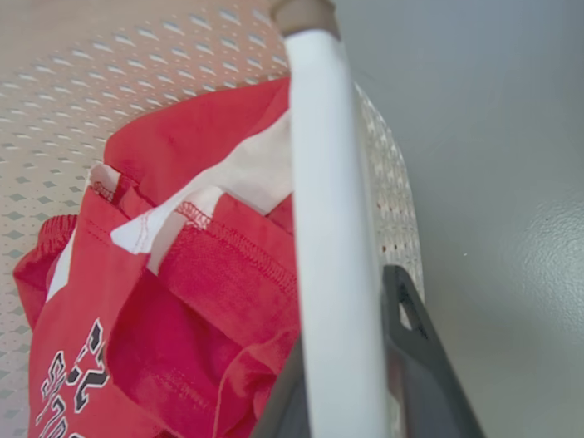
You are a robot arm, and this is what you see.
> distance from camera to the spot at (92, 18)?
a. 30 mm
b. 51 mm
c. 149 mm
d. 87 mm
c
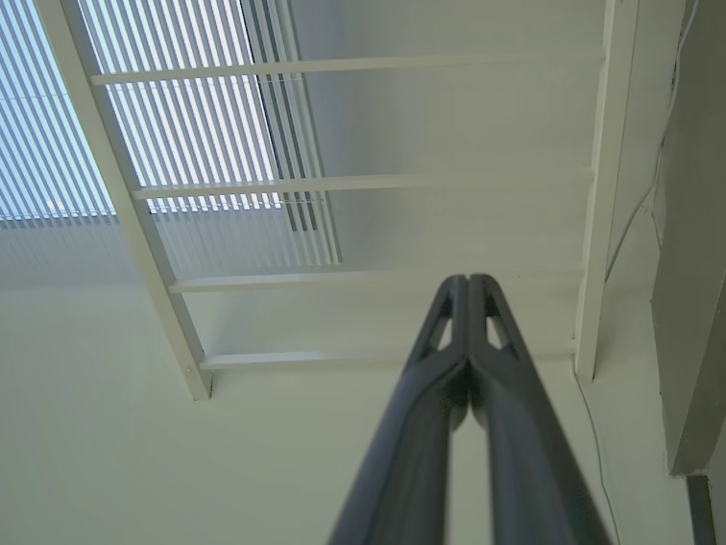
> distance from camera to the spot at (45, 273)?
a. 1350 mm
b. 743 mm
a
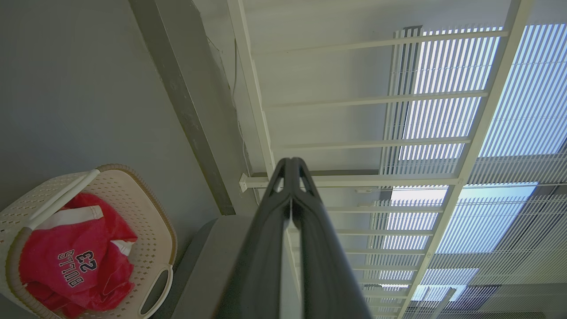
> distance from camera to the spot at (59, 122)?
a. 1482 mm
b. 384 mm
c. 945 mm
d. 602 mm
b
